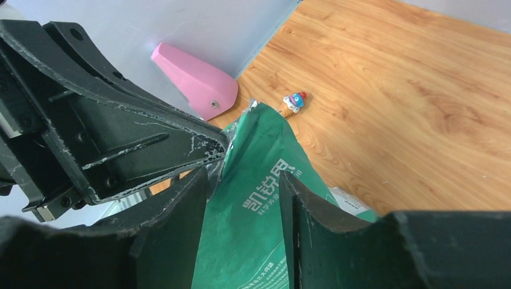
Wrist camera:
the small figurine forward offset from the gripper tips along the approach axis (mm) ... 311
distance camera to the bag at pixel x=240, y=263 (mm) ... 170
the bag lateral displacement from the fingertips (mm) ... 2 left
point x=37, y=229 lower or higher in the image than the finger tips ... lower
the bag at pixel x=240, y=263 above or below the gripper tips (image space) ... below
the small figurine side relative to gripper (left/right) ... right
